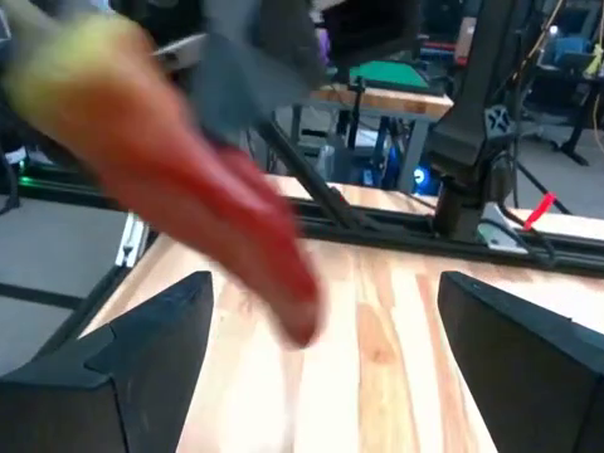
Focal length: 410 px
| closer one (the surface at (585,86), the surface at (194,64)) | The surface at (194,64) |
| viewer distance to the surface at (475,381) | 9.1 cm |
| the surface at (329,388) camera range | 31.9 cm |
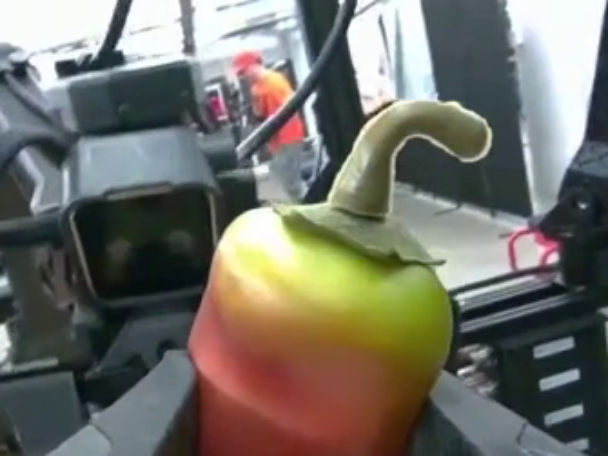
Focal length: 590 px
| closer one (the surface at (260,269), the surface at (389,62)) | The surface at (260,269) |
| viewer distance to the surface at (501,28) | 385.8 cm |
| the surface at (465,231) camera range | 428.9 cm |
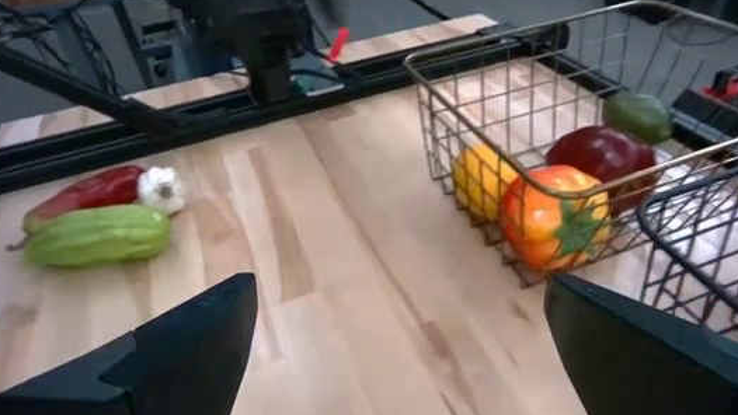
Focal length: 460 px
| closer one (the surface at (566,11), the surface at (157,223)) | The surface at (157,223) |
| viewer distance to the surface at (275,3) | 48.9 cm |
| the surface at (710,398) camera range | 6.2 cm |
